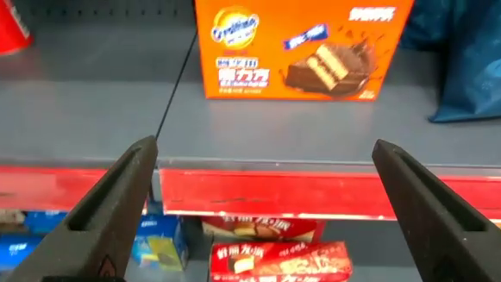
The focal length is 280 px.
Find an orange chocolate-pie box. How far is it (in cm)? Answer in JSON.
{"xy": [259, 270], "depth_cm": 46.8}
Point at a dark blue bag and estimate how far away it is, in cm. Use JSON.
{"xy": [485, 78], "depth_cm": 23.5}
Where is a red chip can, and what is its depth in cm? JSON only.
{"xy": [2, 37], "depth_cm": 36.4}
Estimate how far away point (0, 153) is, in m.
0.24
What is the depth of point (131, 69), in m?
0.34
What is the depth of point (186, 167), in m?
0.23
